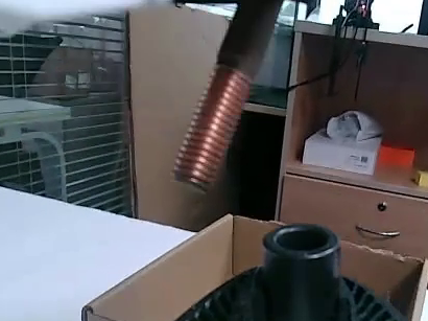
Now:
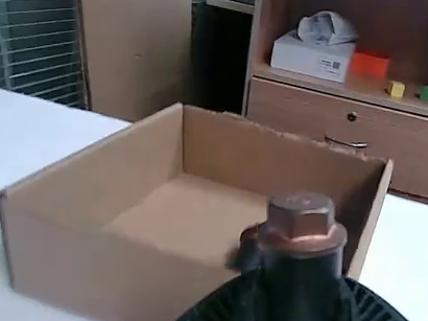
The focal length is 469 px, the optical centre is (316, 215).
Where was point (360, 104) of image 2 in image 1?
[390, 194]
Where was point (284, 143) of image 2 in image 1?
hidden
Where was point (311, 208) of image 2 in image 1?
moved
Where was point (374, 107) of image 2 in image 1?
[403, 196]
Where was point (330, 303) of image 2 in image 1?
on the gripper
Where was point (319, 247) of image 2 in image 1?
moved
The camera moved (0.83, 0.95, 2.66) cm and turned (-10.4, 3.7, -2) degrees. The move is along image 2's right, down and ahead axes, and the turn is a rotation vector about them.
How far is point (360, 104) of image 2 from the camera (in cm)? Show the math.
Same point in image 1: (390, 194)
Lens distortion: small
With the camera's turn undone = (390, 194) rotated by (10.4, -3.7, 2) degrees = (363, 110)
Parallax in y = 110 − 104 = 6 px, too small to triangulate
Estimated depth ≈ 123.7 cm
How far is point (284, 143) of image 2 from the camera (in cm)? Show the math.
Same point in image 1: hidden, so can't triangulate
Estimated depth ≈ 34.4 cm
